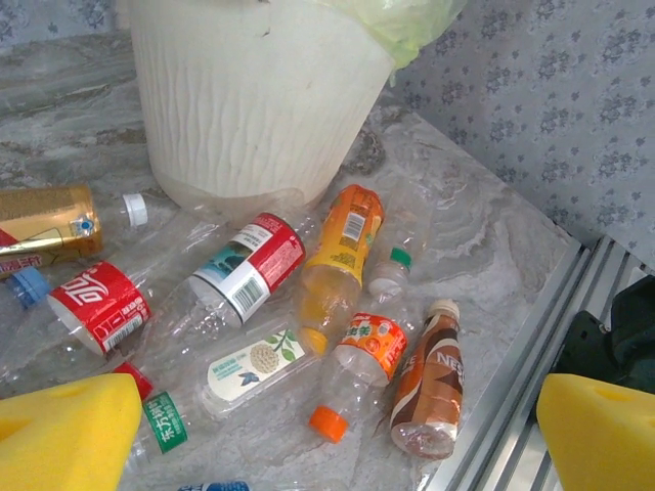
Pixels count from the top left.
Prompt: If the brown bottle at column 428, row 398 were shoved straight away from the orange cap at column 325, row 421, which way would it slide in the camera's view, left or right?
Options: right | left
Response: right

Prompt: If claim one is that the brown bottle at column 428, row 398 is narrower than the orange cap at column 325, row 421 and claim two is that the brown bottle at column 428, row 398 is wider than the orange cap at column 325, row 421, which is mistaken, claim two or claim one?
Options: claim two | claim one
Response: claim one

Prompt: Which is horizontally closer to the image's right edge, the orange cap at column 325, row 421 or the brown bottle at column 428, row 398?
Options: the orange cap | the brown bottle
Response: the brown bottle

